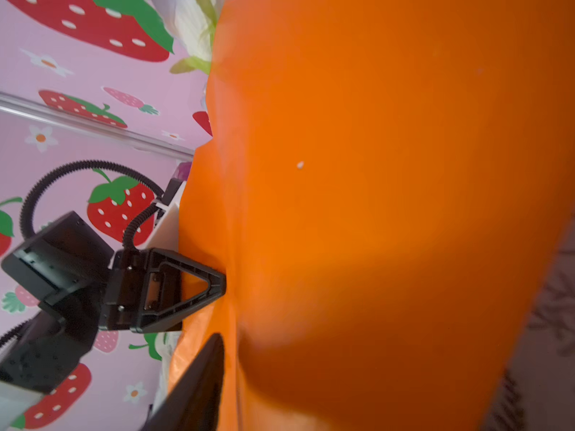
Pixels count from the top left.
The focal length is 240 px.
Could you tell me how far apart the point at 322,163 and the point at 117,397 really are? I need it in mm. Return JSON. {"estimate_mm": 954}
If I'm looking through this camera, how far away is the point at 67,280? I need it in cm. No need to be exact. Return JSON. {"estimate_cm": 23}
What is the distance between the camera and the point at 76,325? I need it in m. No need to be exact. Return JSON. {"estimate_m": 0.24}
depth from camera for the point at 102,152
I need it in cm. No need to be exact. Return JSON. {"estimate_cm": 64}
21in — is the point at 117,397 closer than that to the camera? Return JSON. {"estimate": false}
